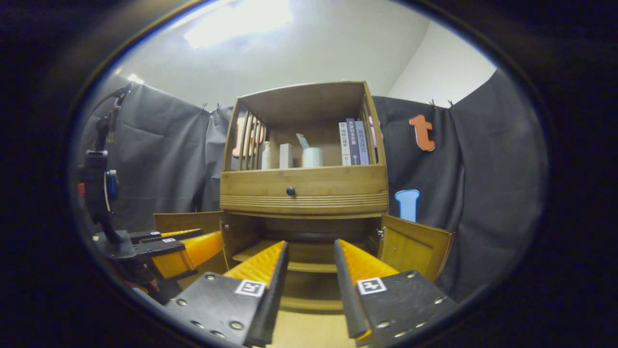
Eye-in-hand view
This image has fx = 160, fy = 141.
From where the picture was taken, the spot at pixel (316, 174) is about 40 centimeters away.
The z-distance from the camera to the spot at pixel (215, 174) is 75 centimeters.
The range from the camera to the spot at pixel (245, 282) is 6 centimeters.
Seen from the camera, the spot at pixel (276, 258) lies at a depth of 11 centimeters.
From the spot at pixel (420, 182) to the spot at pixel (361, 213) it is 55 centimeters.
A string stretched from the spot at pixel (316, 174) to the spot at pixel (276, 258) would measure 31 centimeters.
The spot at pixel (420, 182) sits 68 centimeters from the camera.
